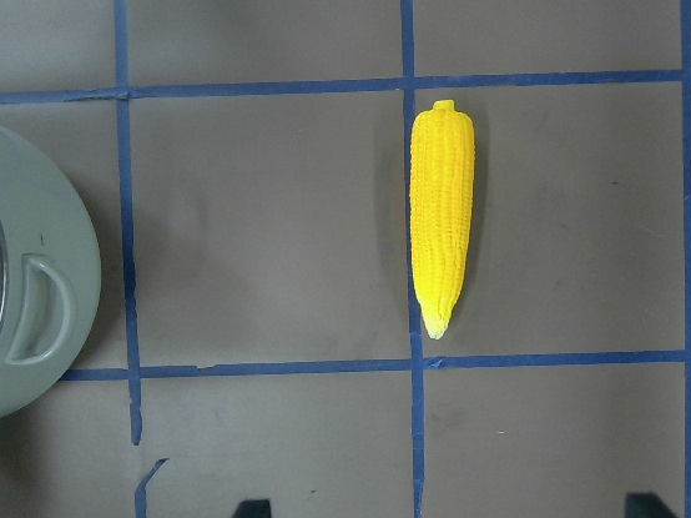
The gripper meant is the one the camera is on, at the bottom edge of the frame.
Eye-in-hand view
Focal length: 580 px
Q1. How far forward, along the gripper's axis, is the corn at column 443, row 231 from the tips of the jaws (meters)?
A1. Around 0.297 m forward.

